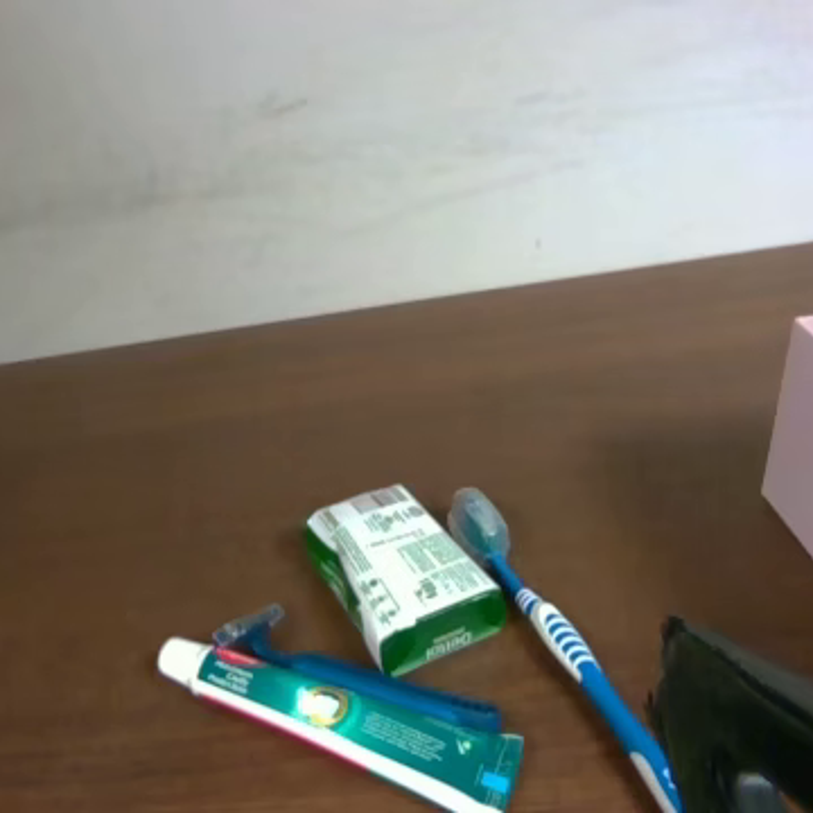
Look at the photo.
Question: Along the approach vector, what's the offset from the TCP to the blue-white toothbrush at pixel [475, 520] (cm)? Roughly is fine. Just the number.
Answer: 21

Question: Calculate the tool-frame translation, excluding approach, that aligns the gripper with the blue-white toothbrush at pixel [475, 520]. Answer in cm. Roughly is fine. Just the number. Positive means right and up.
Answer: +8, -13

